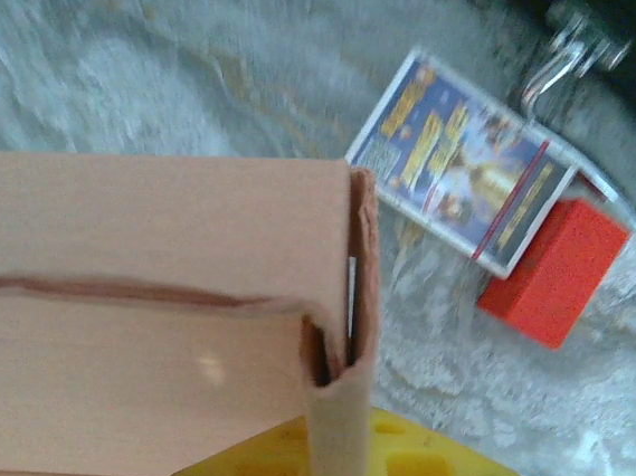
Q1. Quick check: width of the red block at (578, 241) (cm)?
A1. Something like 3.2 cm.

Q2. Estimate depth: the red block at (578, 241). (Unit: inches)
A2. Approximately 7.1 in.

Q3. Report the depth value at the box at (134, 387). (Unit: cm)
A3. Around 10.4 cm.

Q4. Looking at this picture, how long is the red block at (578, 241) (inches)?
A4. It's 2.3 in long.

